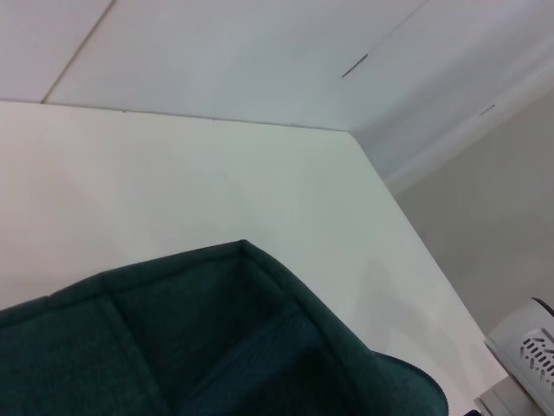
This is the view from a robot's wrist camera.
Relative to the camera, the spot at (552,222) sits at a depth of 136.3 cm.
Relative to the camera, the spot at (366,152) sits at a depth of 106.6 cm.
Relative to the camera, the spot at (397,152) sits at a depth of 118.8 cm.
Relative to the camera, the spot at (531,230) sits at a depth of 139.6 cm.
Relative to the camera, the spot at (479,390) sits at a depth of 69.6 cm.
